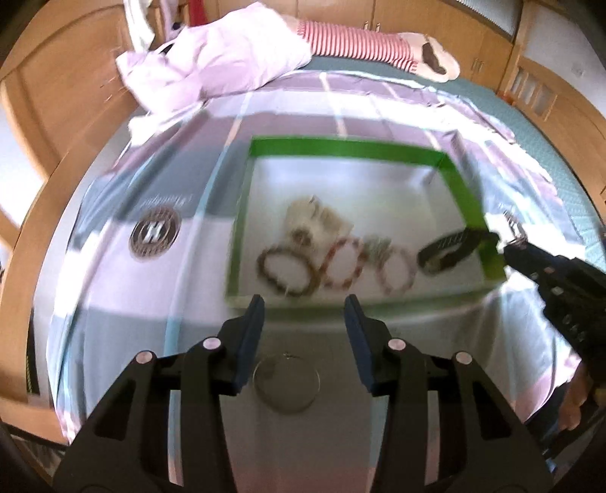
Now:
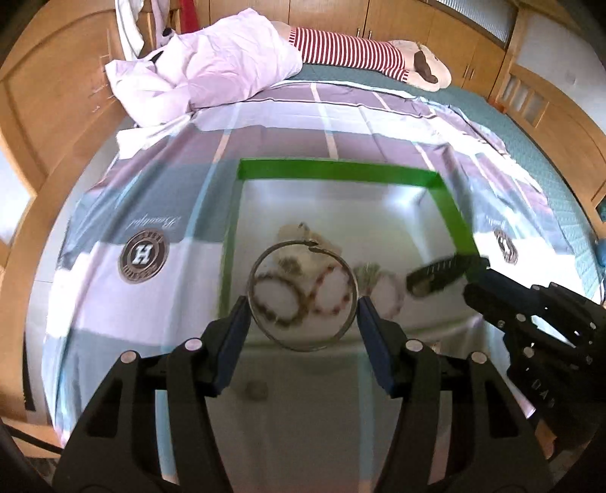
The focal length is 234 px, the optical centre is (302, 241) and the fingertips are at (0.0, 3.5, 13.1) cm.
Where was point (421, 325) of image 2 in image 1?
[432, 302]
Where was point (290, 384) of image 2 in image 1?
[299, 359]
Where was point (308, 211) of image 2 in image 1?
[319, 186]
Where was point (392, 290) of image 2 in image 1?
[404, 266]
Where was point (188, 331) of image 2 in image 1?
[197, 307]
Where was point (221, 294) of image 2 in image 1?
[231, 268]
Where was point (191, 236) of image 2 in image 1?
[202, 213]
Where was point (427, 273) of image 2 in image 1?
[439, 249]
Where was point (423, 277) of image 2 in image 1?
[435, 253]
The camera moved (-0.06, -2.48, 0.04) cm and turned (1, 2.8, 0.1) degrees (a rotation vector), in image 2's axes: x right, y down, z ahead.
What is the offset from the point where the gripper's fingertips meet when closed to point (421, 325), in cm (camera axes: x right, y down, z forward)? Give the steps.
Match in image 1: (432, 302)
Lens distortion: too large to triangulate
Estimated depth ≈ 23.4 cm
Right of the camera ≈ 13.8 cm
Down from the camera ≈ 9.7 cm
From the fingertips = (right, down, depth) - fingertips = (13.8, 9.7, 23.4) - (0.0, 3.5, 13.1) = (13.8, 6.2, 10.3) cm
Between the fingers? no
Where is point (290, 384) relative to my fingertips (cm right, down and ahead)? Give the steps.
Match in image 1: (299, 359)
Lens distortion: too large to triangulate
Estimated depth ≈ 19.5 cm
Right of the camera ≈ -1.2 cm
Down from the camera ≈ 13.8 cm
From the fingertips = (right, down, depth) - fingertips = (-1.2, 13.8, 19.5) - (0.0, 3.5, 13.1) = (-1.2, 10.3, 6.4) cm
Between the fingers? no
